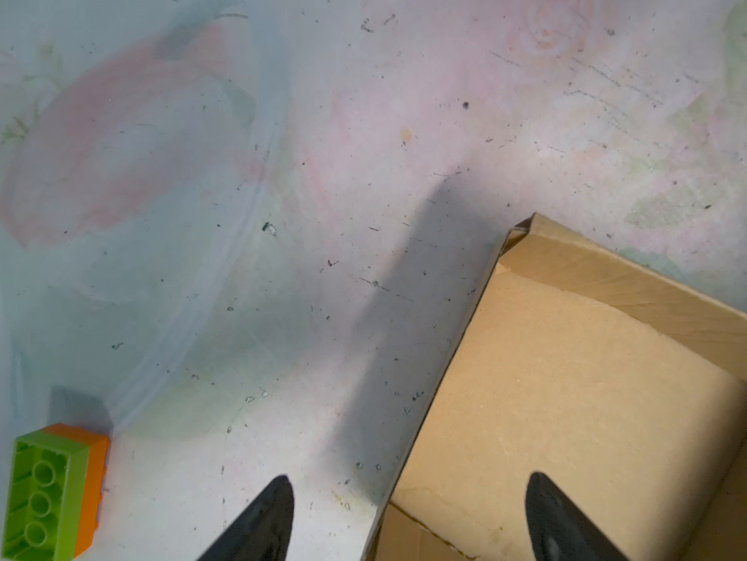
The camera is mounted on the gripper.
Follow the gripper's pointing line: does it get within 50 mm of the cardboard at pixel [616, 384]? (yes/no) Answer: No
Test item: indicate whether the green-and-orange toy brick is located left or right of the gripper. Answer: Left
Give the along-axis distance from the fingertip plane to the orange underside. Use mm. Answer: 69 mm
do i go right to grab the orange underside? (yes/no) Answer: No
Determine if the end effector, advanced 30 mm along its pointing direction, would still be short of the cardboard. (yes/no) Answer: Yes
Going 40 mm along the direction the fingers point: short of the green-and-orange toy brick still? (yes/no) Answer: Yes
